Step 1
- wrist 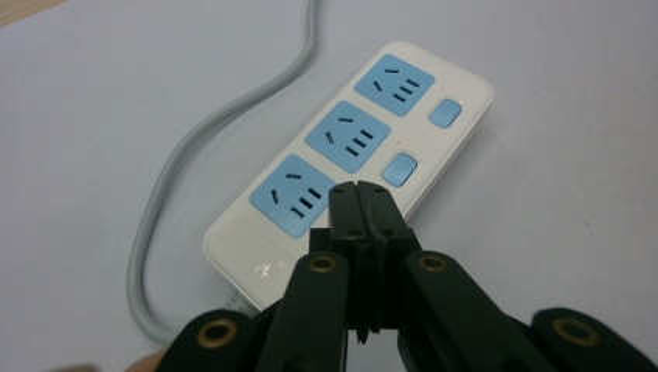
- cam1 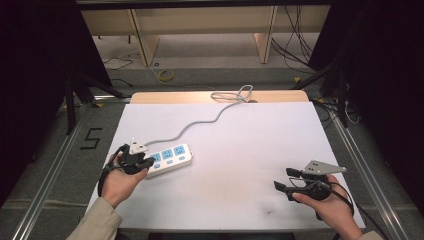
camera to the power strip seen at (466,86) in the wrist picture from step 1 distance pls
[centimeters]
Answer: I'd say 18.3 cm.
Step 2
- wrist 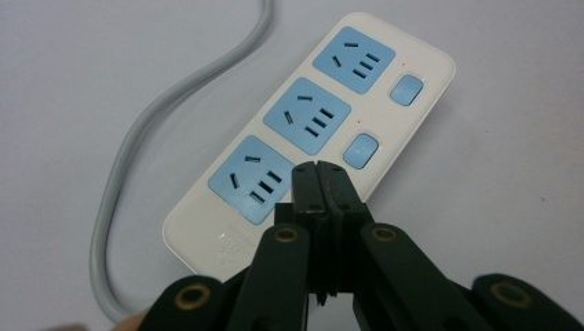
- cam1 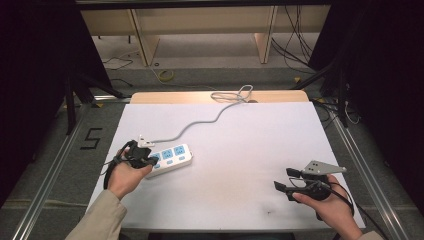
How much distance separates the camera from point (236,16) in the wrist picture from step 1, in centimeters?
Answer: It's about 26.8 cm away.
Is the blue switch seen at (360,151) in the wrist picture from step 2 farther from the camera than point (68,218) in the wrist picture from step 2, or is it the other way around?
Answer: Point (68,218) in the wrist picture from step 2 is farther.
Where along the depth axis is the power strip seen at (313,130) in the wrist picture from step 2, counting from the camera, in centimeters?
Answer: About 15.0 cm.
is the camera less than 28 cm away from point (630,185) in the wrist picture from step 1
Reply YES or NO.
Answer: YES
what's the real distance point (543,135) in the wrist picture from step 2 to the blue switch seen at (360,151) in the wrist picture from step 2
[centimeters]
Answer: About 11.5 cm, straight-line.
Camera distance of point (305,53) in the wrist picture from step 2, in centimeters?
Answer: 20.2 cm from the camera.
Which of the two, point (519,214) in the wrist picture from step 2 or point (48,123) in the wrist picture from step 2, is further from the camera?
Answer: Point (48,123) in the wrist picture from step 2.
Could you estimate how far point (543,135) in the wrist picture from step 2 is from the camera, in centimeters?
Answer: Close to 17.0 cm.
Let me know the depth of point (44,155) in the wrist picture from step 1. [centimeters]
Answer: 22.7 cm or so.
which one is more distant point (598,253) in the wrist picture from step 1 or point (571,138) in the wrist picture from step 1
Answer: Point (571,138) in the wrist picture from step 1 is farther.
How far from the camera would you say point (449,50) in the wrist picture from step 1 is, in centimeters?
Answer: The depth is 23.3 cm.
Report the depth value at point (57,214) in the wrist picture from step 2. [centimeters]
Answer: Close to 17.7 cm.
